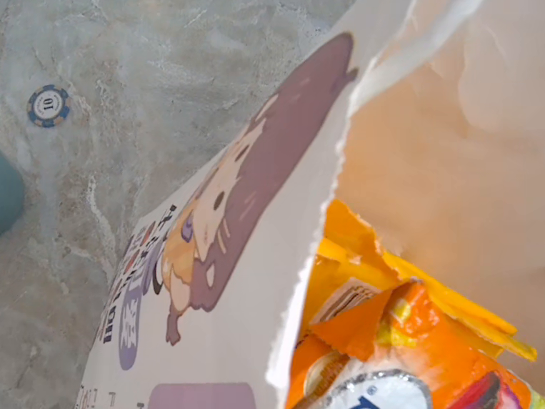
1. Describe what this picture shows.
An open white paper bag with a cartoon character printed on it holds orange and yellow packages, beside a marbled grey surface with a small round chip and part of a teal object at the left edge.
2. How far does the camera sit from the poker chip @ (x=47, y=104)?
18.1 inches
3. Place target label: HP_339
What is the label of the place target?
HP_339
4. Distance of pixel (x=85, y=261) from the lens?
15.6 inches
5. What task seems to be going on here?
It looks like packaged items are being put into or taken out of a paper bag.
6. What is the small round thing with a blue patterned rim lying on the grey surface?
It looks like a poker chip with the number 10 on it.
